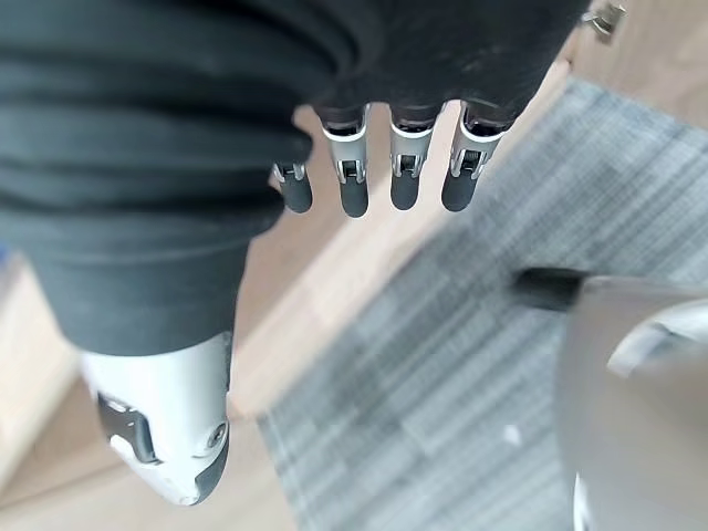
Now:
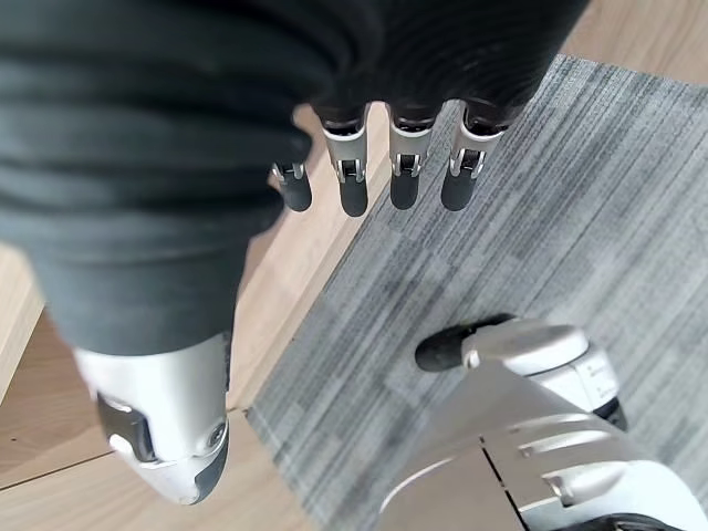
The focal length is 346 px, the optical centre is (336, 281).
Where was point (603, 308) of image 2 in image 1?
hidden
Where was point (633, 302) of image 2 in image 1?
hidden
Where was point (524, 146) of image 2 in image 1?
[608, 212]
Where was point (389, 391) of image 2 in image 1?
[404, 432]
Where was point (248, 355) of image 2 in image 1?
[269, 367]
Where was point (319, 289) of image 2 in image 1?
[351, 314]
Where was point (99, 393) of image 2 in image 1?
on the gripper
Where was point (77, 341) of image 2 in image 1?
on the gripper
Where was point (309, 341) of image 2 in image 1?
[331, 362]
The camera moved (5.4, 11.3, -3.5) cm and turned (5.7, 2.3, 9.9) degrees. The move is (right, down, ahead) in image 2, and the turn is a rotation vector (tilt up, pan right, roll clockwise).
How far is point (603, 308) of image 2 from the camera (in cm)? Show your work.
Match in image 1: hidden, so can't triangulate
Estimated depth ≈ 54.0 cm
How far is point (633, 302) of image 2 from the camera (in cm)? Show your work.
Match in image 1: hidden, so can't triangulate
Estimated depth ≈ 52.6 cm
